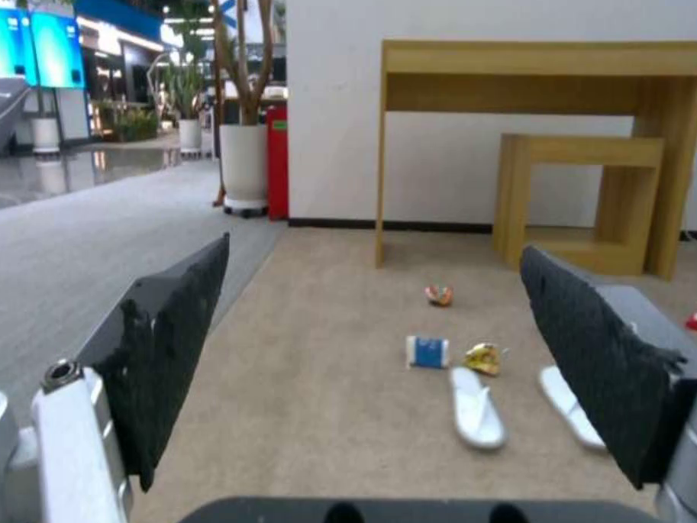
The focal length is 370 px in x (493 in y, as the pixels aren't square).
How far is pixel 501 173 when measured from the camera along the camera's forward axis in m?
1.894

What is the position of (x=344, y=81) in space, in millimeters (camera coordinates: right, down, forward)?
(-22, -778, 2113)

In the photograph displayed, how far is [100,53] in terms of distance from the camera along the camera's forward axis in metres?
6.195

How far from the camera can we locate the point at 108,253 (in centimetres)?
182.9

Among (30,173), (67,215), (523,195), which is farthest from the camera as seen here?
(30,173)

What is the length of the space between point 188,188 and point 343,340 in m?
2.732

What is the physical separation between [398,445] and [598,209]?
1.761 meters

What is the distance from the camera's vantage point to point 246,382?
954 mm

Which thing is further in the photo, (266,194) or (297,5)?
(266,194)

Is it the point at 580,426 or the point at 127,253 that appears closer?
the point at 580,426

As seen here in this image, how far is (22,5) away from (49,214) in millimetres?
4587

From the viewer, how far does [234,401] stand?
89.0 cm

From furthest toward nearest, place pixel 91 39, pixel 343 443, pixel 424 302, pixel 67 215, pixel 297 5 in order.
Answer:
1. pixel 91 39
2. pixel 67 215
3. pixel 297 5
4. pixel 424 302
5. pixel 343 443

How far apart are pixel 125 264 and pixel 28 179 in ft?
10.377

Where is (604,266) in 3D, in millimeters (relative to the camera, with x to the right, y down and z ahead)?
(1147, 16, 1642)

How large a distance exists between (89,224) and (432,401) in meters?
2.319

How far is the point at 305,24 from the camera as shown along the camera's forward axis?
2064 millimetres

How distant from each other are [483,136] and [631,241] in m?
0.842

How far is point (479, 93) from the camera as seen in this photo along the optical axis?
5.731 ft

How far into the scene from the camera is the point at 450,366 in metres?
1.036

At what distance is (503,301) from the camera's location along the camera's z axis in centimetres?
141.1

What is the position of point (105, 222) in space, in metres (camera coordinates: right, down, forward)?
(-1.546, -0.186, 2.314)

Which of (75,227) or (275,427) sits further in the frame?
(75,227)
